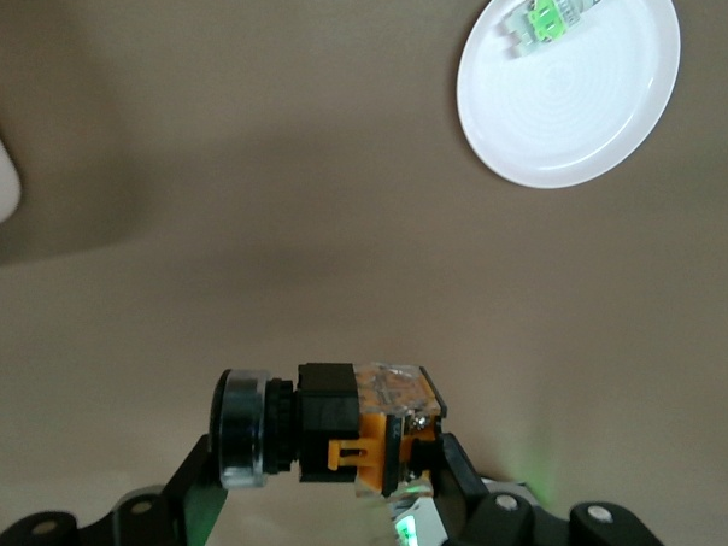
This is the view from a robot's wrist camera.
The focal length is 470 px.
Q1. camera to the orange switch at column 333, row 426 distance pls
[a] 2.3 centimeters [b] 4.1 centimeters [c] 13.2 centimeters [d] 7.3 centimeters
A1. c

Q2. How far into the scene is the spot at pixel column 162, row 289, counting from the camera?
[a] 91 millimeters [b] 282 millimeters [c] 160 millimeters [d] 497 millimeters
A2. d

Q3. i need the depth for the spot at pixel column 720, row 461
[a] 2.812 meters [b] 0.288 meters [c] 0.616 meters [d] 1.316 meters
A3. c

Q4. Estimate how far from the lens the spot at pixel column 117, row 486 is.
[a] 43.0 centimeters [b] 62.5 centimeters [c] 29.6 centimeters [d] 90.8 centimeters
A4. b

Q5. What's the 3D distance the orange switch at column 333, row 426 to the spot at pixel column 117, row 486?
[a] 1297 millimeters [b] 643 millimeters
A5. b

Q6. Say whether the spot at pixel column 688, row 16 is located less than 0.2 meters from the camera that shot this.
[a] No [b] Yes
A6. a

